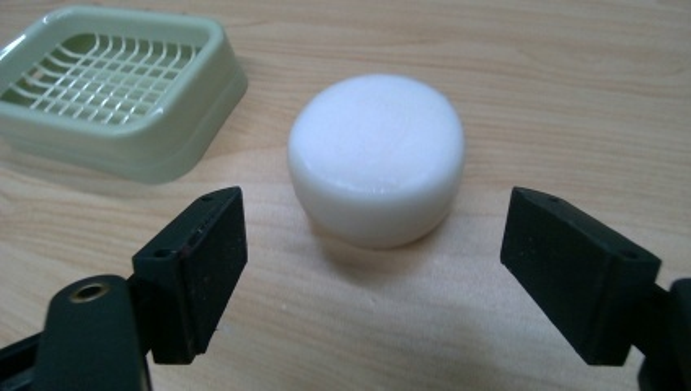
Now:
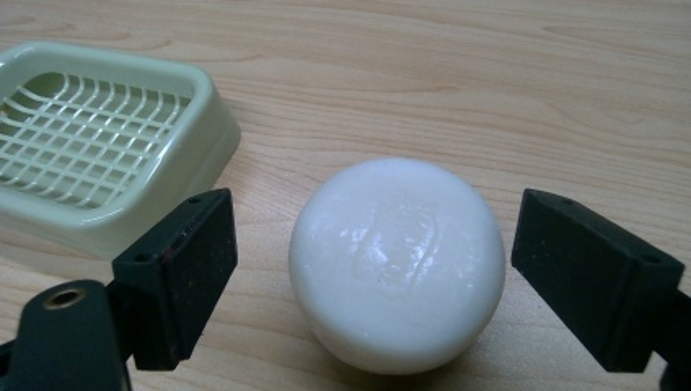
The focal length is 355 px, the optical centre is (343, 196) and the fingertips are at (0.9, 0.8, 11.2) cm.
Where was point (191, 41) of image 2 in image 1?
[204, 12]
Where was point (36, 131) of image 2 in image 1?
[73, 79]
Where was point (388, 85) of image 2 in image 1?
[378, 40]
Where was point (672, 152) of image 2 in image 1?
[626, 83]
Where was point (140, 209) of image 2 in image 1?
[161, 126]
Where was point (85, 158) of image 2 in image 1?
[115, 98]
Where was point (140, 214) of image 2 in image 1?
[163, 130]
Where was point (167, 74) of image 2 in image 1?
[184, 26]
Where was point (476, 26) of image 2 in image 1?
out of view
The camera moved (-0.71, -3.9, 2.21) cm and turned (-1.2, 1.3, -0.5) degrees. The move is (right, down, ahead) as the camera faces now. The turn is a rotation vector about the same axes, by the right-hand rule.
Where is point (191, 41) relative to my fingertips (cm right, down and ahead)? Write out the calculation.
Match in image 1: (204, 12)
Lens distortion: small
Without the rotation = (204, 12) rotated by (1.2, -1.3, 0.5) degrees = (195, -1)
Shift in y = -1 - 41 = -42 px
Pixels from centre = -1 - 196 = -197 px
Depth = (focal length * move down - pixels from centre * move ahead) / shift = (355 * (-3.9) - (-197) * 2.21) / (-42) = (-1384.5 - (-435.37)) / (-42) = -949.13 / (-42) = 22.6 cm
Right of the camera ≈ -9.8 cm
Down from the camera ≈ -9.9 cm
From the fingertips = (right, down, depth) - fingertips = (-9.8, -9.9, 22.6) - (0.9, 0.8, 11.2) = (-10.7, -10.7, 11.4) cm
If I closed now, would that point be between the fingertips? no
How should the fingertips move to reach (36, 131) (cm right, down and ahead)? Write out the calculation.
Match in image 1: (73, 79)
Lens distortion: small
Without the rotation = (73, 79) rotated by (1.2, -1.3, 0.5) degrees = (59, 66)
Shift in y = 66 - 131 = -65 px
Pixels from centre = 66 - 196 = -130 px
Depth = (focal length * move down - pixels from centre * move ahead) / shift = (355 * (-3.9) - (-130) * 2.21) / (-65) = (-1384.5 - (-287.3)) / (-65) = -1097.2 / (-65) = 16.9 cm
Right of the camera ≈ -14.8 cm
Down from the camera ≈ -3.1 cm
From the fingertips = (right, down, depth) - fingertips = (-14.8, -3.1, 16.9) - (0.9, 0.8, 11.2) = (-15.7, -3.9, 5.7) cm
If I closed now, would that point be between the fingertips? no
